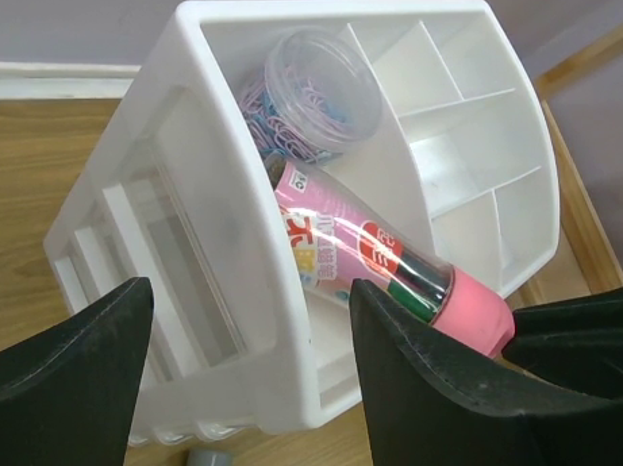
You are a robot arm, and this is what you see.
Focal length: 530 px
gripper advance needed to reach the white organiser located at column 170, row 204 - 8.3 centimeters
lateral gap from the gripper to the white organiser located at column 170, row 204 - 4.0 centimeters to the left
